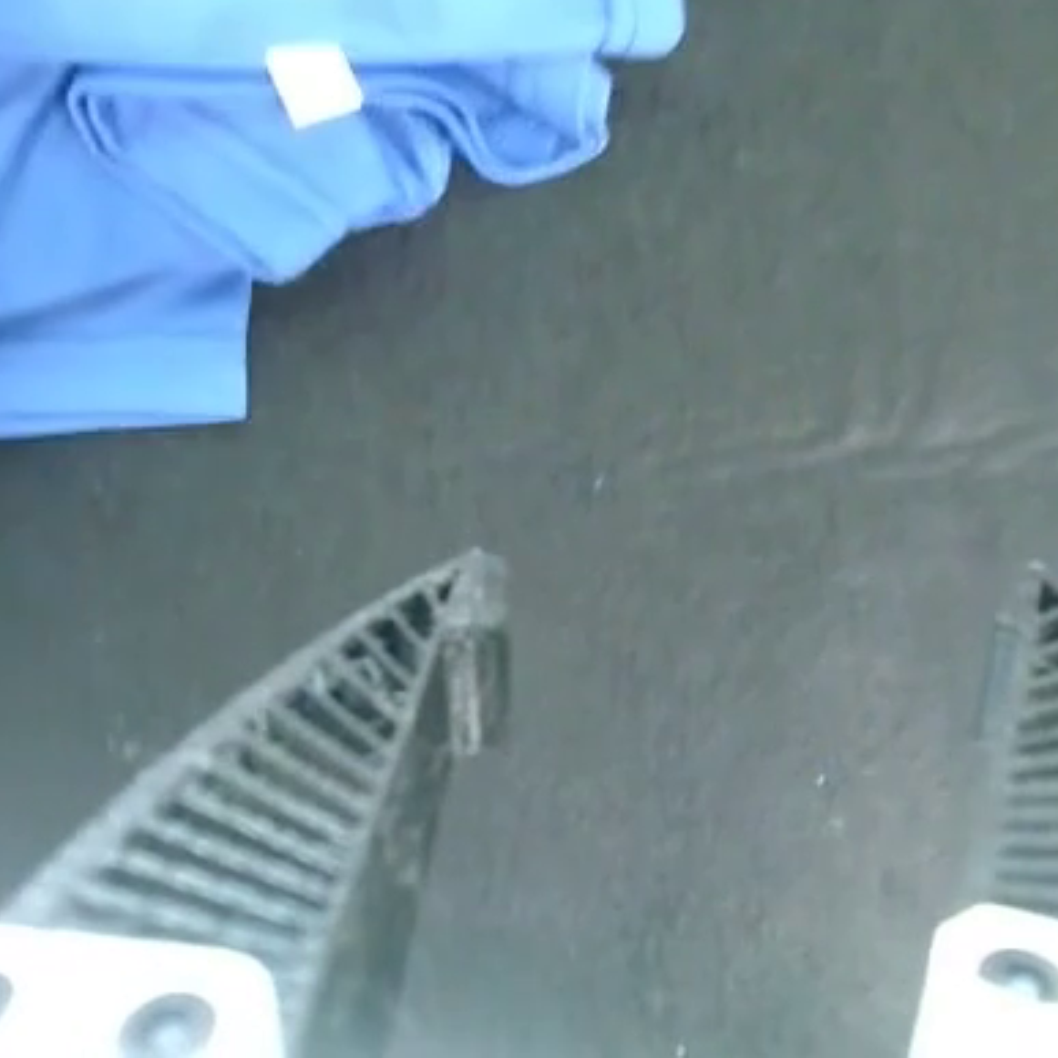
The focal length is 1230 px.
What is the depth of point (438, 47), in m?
0.238
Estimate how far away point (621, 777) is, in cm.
26.4
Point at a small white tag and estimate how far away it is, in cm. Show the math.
Location: (313, 75)
Edge pixels: (299, 46), (332, 118)
Apparent size = √((332 - 299)² + (118 - 46)²) = 79 px
Actual size ≈ 1.4 cm
Depth = focal length × actual size / apparent size = 1230 × 1.4 / 79 = 21.8 cm
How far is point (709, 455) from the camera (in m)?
0.269
